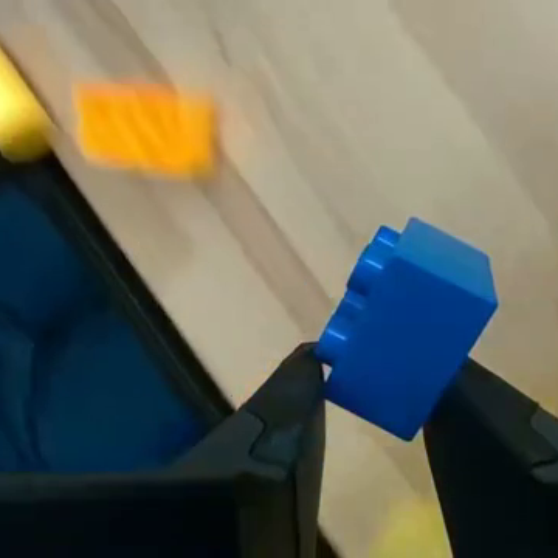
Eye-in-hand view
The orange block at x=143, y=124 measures 3.5 centimetres across.
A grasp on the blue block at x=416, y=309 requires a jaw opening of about 2.3 centimetres.
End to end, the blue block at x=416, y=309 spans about 3.9 centimetres.
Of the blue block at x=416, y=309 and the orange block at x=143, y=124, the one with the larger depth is the orange block.
